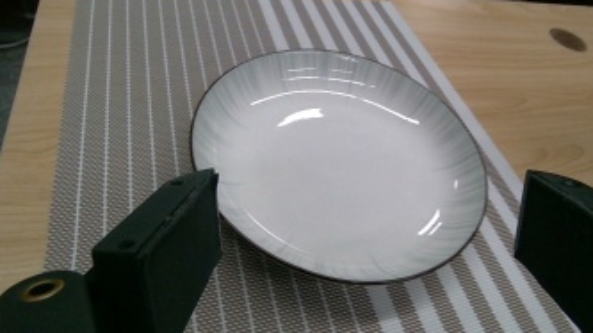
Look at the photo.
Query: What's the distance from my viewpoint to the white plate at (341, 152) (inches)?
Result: 10.5
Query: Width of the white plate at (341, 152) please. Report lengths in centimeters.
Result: 17.1
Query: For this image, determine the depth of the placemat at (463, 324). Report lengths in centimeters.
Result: 20.8
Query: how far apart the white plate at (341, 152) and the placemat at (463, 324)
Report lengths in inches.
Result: 5.1
